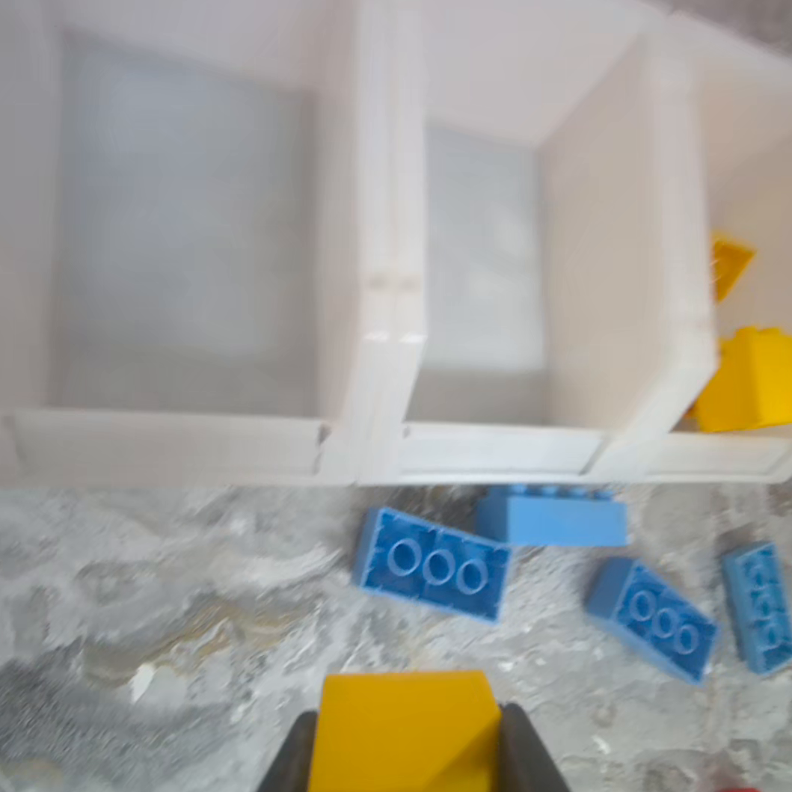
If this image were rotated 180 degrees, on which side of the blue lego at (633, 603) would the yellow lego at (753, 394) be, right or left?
left
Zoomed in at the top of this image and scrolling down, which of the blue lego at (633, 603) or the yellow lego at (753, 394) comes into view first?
the yellow lego
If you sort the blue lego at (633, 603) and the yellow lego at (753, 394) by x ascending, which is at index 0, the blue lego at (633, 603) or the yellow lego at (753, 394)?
the blue lego
